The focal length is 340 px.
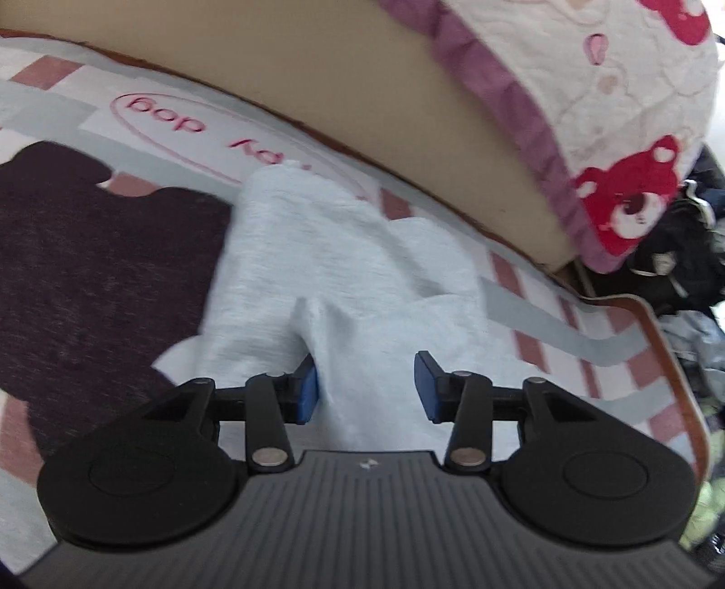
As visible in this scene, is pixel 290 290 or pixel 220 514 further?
pixel 290 290

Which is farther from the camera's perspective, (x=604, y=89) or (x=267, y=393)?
(x=604, y=89)

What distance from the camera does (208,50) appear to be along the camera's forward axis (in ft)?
0.720

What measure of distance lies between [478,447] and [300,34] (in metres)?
0.298

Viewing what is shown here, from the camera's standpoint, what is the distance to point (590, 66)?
0.653 feet

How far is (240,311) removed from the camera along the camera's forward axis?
0.167 metres

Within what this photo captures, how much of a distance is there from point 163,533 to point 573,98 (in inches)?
13.83

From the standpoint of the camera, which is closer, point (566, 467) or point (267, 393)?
point (566, 467)

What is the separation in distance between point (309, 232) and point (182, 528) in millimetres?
193

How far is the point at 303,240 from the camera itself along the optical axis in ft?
0.695

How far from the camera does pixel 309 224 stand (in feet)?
0.719

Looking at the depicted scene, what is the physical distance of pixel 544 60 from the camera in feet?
0.681

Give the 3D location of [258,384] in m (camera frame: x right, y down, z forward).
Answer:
(-0.033, 0.029, 0.095)

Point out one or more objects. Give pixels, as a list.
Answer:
- beige headboard [408, 104]
- dark purple garment [91, 254]

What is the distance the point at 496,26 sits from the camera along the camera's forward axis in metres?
0.195

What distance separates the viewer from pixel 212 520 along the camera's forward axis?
4.4 centimetres

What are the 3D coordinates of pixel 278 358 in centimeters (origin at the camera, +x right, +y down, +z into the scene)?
(-4.5, 3.5, 16.5)

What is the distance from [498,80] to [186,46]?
0.918 ft
